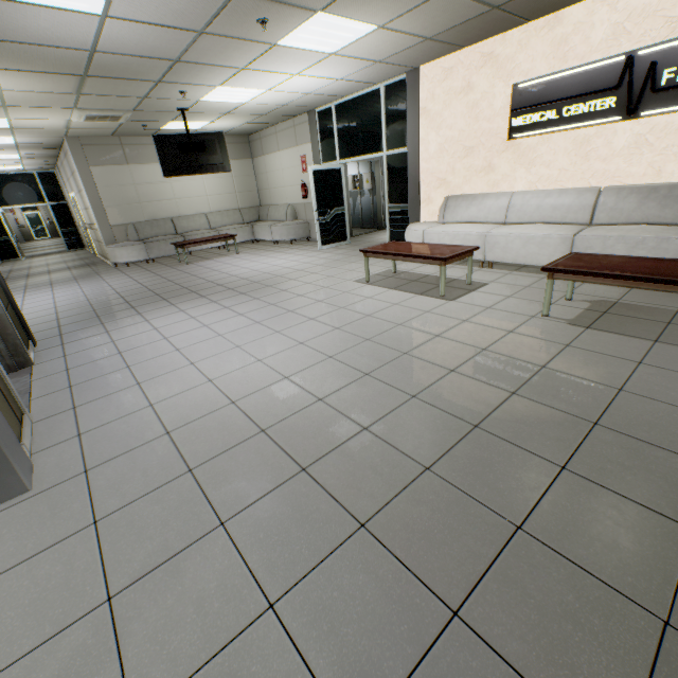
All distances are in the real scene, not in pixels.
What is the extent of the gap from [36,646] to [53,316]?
581 centimetres

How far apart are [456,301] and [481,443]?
2619 millimetres

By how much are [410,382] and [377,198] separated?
31.3ft

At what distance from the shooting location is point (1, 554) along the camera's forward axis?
1678mm

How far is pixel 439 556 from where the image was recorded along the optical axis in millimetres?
1456

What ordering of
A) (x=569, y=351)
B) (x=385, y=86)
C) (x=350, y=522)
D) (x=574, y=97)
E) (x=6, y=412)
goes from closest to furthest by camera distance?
(x=350, y=522) → (x=6, y=412) → (x=569, y=351) → (x=574, y=97) → (x=385, y=86)

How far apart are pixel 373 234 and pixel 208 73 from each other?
6.12m

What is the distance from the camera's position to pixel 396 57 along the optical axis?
555 centimetres

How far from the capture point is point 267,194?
1163cm

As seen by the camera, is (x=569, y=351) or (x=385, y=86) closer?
(x=569, y=351)

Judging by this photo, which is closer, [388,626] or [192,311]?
[388,626]

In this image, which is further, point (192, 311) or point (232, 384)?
point (192, 311)

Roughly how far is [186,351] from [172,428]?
1.44 metres

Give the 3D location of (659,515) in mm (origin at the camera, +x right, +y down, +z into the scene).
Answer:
(1440, 793, 1523)

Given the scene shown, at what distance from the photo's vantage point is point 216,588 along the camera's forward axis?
4.69 ft

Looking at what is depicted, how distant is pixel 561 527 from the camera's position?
4.99ft

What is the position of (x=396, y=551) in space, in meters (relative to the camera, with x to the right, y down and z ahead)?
(0.25, 0.94, 1.50)

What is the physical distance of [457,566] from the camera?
1413mm

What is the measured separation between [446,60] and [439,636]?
24.7 feet

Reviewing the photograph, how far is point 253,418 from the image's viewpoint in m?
2.48

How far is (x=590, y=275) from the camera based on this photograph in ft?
10.2

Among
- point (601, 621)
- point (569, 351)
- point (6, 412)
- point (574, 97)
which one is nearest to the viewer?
point (601, 621)

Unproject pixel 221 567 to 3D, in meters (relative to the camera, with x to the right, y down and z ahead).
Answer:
(-0.52, 1.02, 1.51)
